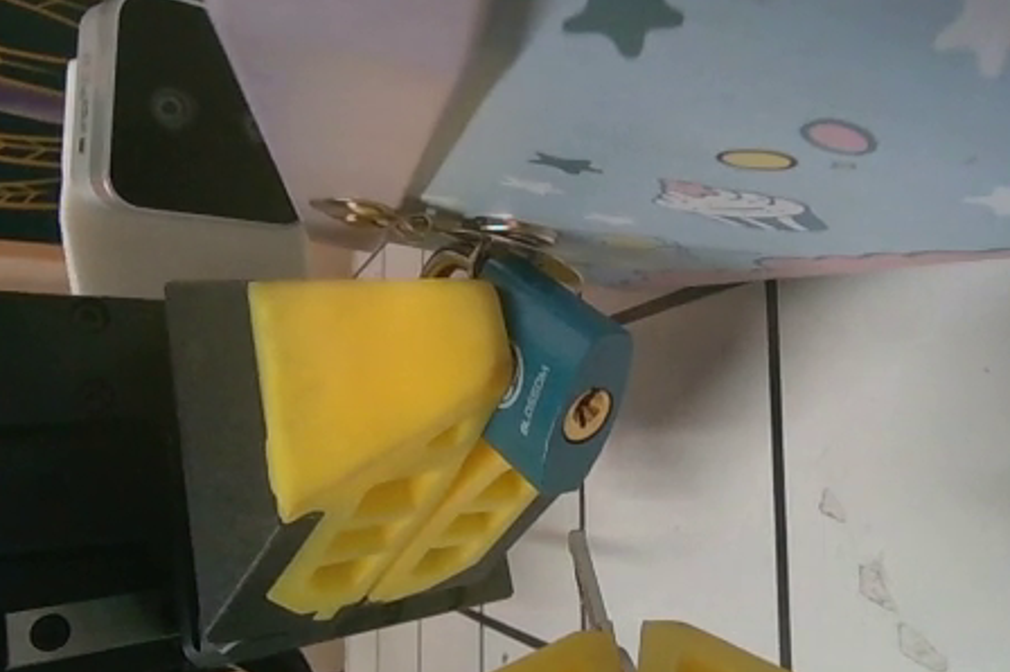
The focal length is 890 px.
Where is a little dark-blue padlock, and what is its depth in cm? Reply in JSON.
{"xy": [548, 429], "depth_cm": 11.5}
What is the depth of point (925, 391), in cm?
14.9
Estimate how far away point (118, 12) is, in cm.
16.4
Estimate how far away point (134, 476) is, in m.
0.154
